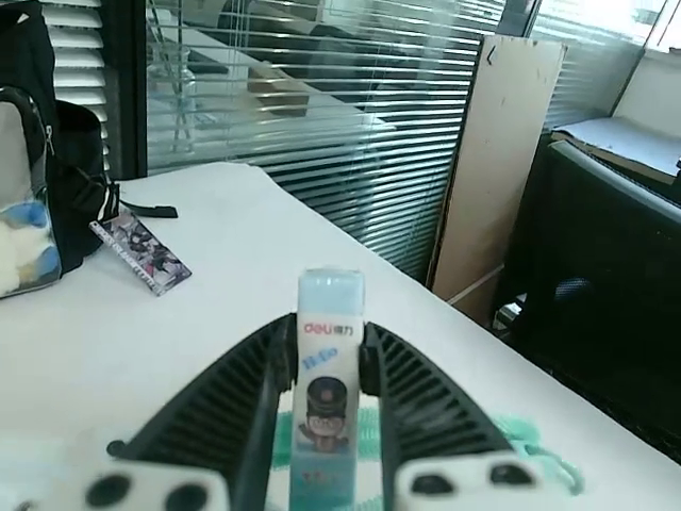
Ranking the surface at x=194, y=120 and the pale blue eraser at x=328, y=415 by depth, the farther comes out as the surface at x=194, y=120.
The z-distance from the camera to the surface at x=517, y=71 is 110.7 cm.
The distance separating the pale blue eraser at x=328, y=415 and the surface at x=54, y=326 is roughly 38.7 cm.
How much farther the surface at x=441, y=277 is than the surface at x=570, y=440 from the camera: 82.1 cm.
